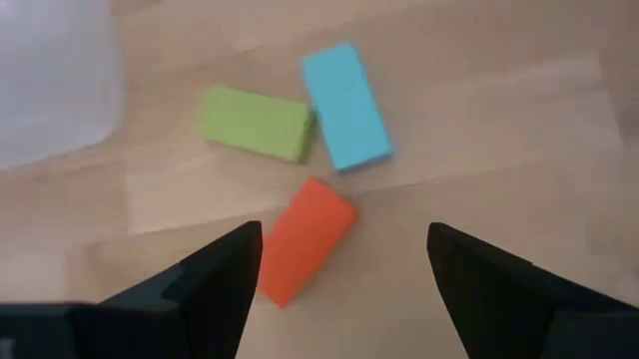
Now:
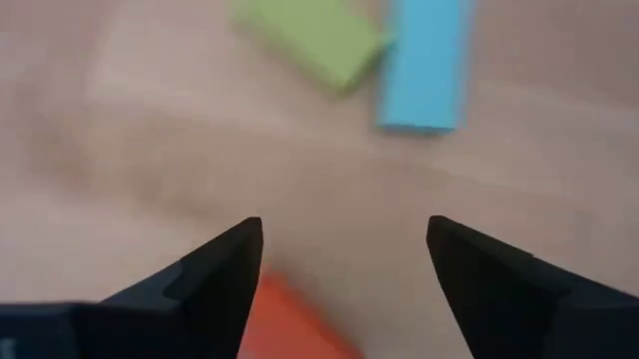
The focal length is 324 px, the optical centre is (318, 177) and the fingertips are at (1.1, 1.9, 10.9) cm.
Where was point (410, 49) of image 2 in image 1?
[328, 105]
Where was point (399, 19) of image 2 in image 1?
[311, 88]
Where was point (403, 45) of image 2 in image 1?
[322, 105]
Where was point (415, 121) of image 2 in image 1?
[360, 157]
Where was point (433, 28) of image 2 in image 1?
[337, 82]
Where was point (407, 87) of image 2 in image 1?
[339, 134]
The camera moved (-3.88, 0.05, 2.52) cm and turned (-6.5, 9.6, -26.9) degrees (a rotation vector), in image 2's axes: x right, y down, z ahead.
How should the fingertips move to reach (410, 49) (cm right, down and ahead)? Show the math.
Match in image 1: (328, 105)
Lens distortion: small
With the camera's turn undone = (328, 105) rotated by (6.5, -9.6, 26.9) degrees = (316, 67)
Parallax in x = 316 - 410 = -94 px
Pixels from centre = 316 - 318 = -2 px
Depth = (focal length × move right - pixels from centre × move ahead) / parallax = (324 × (-3.88) - (-2) × 2.52) / (-94) = (-1257.12 - (-5.04)) / (-94) = -1252.08 / (-94) = 13.3 cm
Right of the camera = (x - centre x) × depth / focal length = (410 - 318) × 13.3 / 324 = 3.8 cm
Down from the camera = (y - centre y) × depth / focal length = (49 - 177) × 13.3 / 324 = -5.3 cm
From the fingertips = (right, down, depth) - fingertips = (3.8, -5.3, 13.3) - (1.1, 1.9, 10.9) = (2.7, -7.2, 2.4) cm
Between the fingers? no
